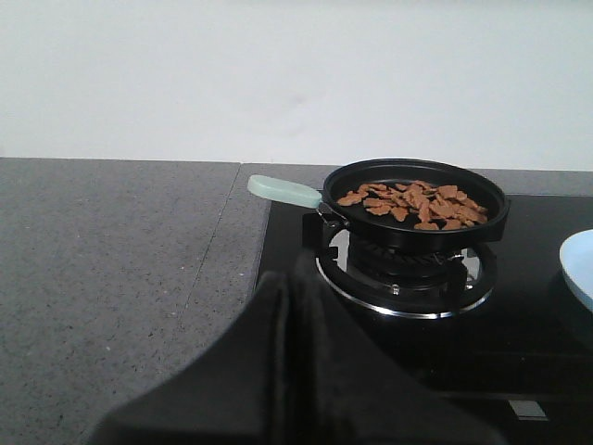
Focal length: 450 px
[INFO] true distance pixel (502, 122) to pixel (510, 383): 0.45 meters
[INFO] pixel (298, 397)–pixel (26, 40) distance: 0.73 meters
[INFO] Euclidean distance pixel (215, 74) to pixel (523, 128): 0.47 meters
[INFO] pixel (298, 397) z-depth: 0.09 meters
